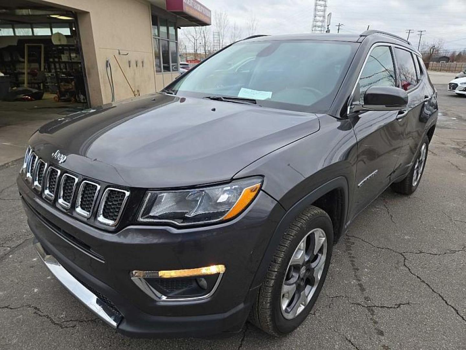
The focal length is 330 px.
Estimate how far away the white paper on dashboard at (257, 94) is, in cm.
254.7
